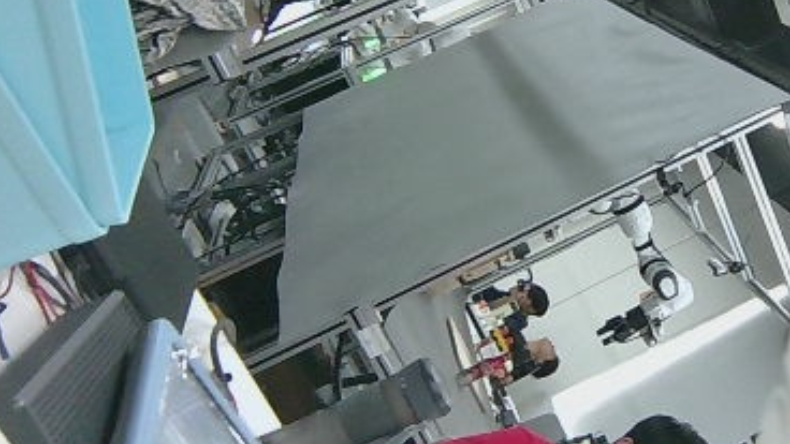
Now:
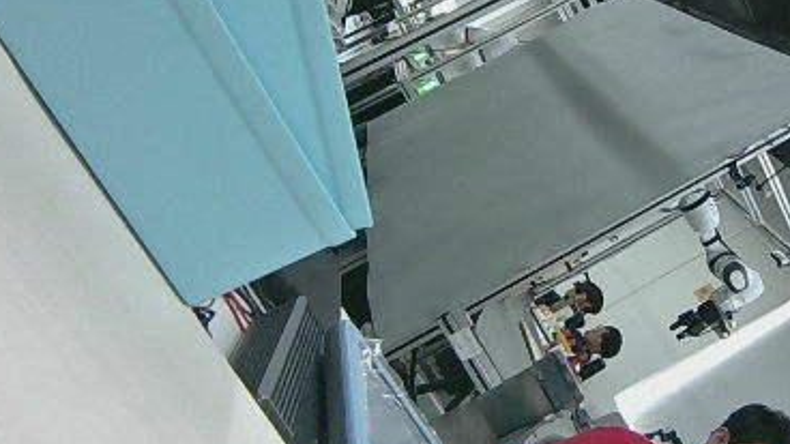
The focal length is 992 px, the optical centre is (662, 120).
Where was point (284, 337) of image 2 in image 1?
[76, 336]
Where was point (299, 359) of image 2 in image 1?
[92, 361]
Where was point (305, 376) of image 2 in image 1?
[97, 379]
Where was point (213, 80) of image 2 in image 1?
out of view
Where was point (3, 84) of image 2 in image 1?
out of view
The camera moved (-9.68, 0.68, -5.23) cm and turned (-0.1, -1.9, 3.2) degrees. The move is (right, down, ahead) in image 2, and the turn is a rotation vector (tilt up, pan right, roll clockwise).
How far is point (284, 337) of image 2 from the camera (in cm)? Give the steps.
Match in image 1: (76, 336)
Lens distortion: small
Without the rotation = (76, 336) rotated by (0.1, 1.9, -3.2) degrees = (132, 361)
Parallax in x = 132 - 284 = -152 px
Pixels from centre = 132 - 662 = -530 px
Depth = (focal length * move right - pixels from centre * move ahead) / parallax = (992 * (-9.68) - (-530) * (-5.23)) / (-152) = (-9602.56 - 2771.9) / (-152) = -12374.46 / (-152) = 81.4 cm
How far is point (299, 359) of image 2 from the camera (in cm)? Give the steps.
Match in image 1: (92, 361)
Lens distortion: small
Without the rotation = (92, 361) rotated by (0.1, 1.9, -3.2) degrees = (149, 385)
Parallax in x = 149 - 299 = -150 px
Pixels from centre = 149 - 662 = -513 px
Depth = (focal length * move right - pixels from centre * move ahead) / parallax = (992 * (-9.68) - (-513) * (-5.23)) / (-150) = (-9602.56 - 2682.99) / (-150) = -12285.55 / (-150) = 81.9 cm
